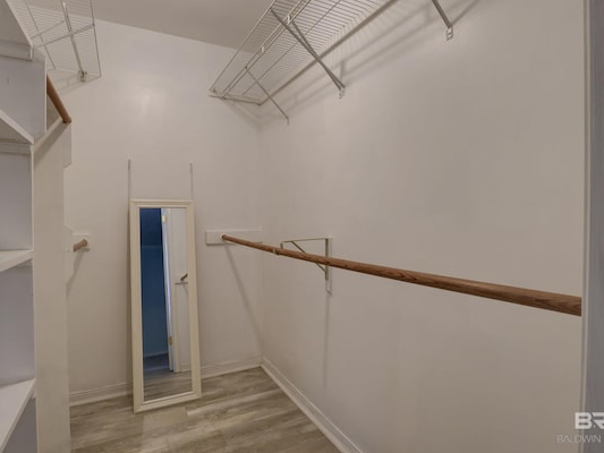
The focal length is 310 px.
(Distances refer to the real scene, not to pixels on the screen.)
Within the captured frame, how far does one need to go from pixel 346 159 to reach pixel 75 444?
2.17 meters

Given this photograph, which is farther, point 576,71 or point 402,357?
point 402,357

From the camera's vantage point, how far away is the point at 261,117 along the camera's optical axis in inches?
104

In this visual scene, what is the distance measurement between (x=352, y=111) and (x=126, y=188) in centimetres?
166

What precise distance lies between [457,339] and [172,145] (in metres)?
2.19

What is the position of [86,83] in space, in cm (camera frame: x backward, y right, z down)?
(-205, -147, -98)

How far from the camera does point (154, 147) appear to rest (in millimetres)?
2274

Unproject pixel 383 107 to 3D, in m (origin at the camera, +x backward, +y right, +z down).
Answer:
(-1.47, 0.38, -0.56)

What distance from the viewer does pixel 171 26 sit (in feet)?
7.23

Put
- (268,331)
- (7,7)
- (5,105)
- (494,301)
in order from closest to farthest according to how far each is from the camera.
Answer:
(7,7), (5,105), (494,301), (268,331)

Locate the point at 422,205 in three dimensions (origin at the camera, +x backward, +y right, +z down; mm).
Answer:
(-1312, 490, -88)

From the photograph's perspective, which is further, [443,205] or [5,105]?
[443,205]

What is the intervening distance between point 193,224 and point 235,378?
1.25 metres

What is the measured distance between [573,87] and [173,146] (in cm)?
227

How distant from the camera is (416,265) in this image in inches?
52.7

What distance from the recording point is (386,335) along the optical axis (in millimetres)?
1492

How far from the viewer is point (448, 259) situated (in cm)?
122

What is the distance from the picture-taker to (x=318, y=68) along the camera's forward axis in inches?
75.5

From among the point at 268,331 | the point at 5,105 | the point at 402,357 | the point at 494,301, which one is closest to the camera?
the point at 5,105

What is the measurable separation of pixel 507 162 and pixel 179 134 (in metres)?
2.14

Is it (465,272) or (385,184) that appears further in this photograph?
(385,184)

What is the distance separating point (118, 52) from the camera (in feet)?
7.02

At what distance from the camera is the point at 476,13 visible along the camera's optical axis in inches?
43.5
